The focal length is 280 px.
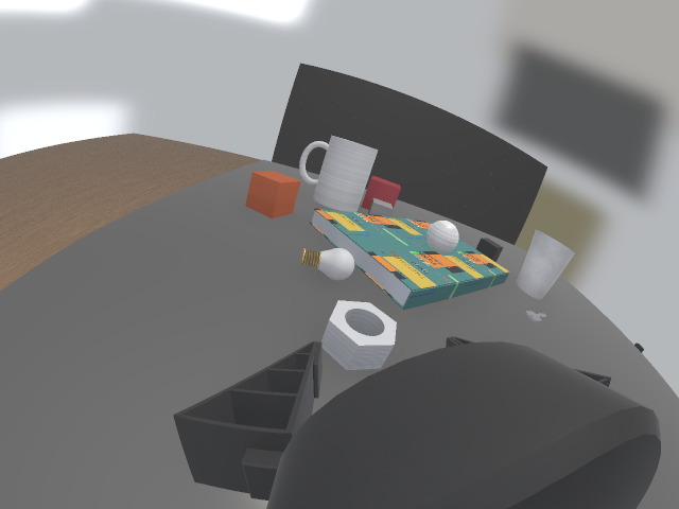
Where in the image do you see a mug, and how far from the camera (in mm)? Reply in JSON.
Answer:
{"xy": [341, 173], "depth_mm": 403}

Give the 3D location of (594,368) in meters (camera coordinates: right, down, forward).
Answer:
(0.301, 0.134, 0.211)

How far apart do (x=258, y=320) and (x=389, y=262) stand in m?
0.135

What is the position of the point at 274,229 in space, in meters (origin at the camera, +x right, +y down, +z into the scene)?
(-0.069, -0.026, 0.288)

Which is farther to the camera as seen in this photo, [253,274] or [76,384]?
[253,274]

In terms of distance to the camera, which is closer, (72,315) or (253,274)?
(72,315)

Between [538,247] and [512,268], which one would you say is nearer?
[538,247]

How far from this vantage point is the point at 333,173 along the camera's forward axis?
0.407m

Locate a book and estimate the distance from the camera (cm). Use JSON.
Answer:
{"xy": [407, 258], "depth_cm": 27.5}

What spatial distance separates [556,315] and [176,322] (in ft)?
1.504

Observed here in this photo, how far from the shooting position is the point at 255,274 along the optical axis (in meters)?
0.203

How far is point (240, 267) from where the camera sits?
204 millimetres

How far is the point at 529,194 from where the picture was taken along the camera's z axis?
0.801m

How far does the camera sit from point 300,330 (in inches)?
6.46

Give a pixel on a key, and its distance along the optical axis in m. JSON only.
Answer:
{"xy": [535, 317], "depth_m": 0.283}

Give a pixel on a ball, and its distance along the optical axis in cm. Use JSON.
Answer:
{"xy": [442, 237], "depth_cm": 30.1}

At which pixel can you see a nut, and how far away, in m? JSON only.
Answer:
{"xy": [354, 344], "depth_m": 0.138}

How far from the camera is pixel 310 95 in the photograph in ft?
2.339

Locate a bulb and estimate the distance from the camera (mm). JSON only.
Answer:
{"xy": [330, 262], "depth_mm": 217}

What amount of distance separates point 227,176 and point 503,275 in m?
0.452

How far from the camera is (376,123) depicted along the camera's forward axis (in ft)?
2.435

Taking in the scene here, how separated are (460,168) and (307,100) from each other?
19.96 inches

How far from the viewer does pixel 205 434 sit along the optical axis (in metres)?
0.050
